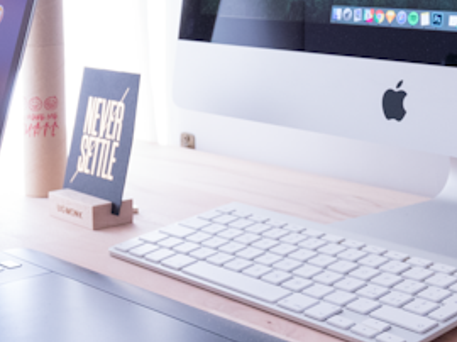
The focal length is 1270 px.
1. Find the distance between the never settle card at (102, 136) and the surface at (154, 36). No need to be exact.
39 cm
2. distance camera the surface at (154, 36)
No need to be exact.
130 cm
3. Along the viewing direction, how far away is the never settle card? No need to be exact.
92 cm
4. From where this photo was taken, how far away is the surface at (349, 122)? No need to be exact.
87 cm
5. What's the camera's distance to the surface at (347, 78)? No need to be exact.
87 cm
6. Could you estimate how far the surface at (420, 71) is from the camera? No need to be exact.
84 cm
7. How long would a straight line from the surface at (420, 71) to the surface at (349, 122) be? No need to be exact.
7 cm
